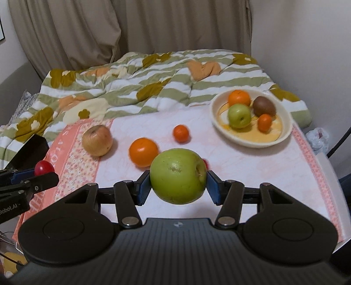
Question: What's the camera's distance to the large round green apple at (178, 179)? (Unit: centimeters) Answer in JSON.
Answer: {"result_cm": 11.2}

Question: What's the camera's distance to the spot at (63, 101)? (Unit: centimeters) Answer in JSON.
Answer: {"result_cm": 85.1}

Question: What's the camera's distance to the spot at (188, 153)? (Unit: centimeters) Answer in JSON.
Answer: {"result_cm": 12.7}

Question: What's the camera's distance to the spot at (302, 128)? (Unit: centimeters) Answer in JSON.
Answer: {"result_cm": 51.8}

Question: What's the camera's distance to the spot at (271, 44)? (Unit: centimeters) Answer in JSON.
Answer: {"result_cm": 90.2}

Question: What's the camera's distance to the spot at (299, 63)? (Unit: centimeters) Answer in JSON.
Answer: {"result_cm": 68.1}

